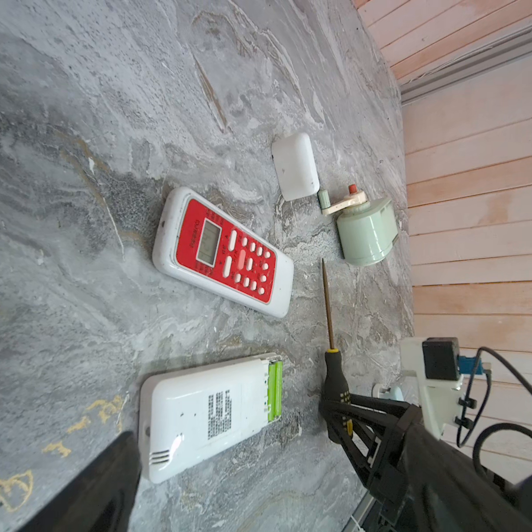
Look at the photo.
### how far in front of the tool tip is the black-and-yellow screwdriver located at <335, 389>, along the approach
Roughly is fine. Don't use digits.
One hundred seventy-five millimetres.

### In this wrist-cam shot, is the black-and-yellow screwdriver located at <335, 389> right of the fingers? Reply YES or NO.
YES.

